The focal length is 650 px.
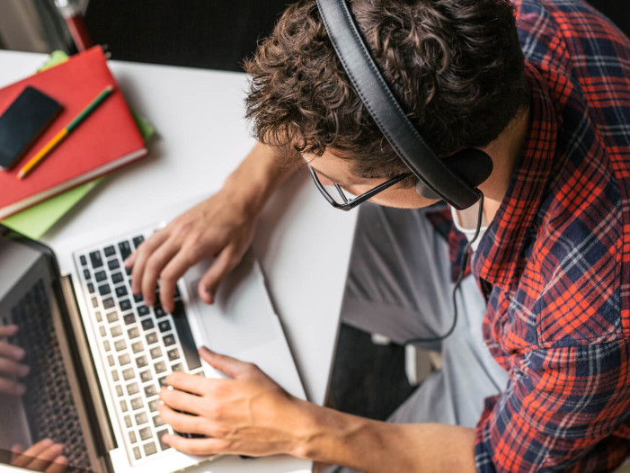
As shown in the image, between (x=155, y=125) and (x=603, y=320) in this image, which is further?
(x=155, y=125)

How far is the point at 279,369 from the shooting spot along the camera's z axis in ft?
3.00

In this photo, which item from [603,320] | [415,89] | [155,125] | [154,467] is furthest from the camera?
[155,125]

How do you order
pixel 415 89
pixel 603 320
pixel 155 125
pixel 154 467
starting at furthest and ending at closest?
1. pixel 155 125
2. pixel 154 467
3. pixel 603 320
4. pixel 415 89

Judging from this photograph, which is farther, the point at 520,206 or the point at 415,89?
the point at 520,206

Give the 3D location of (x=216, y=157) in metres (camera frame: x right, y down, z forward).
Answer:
(-0.16, -0.13, 1.05)

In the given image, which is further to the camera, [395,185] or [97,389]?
[97,389]

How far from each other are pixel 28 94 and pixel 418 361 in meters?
1.04

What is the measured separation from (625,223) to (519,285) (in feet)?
0.51

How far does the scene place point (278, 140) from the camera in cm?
71

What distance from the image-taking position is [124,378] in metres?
0.91

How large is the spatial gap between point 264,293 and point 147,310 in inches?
6.7

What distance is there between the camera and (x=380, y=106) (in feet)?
1.90

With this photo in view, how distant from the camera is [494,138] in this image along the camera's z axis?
0.67 m

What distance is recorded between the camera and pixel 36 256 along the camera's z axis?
0.94 metres

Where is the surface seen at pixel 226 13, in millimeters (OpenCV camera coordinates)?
(-276, -698, 2039)

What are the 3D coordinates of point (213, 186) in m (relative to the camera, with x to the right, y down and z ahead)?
(-0.16, -0.08, 1.04)

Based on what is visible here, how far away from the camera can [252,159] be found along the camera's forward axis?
3.29 ft

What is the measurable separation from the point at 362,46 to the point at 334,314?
1.52ft

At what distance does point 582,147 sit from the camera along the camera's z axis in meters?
0.73

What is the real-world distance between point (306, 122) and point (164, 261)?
0.39 m

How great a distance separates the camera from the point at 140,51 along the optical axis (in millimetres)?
1985

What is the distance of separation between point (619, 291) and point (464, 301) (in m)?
0.47
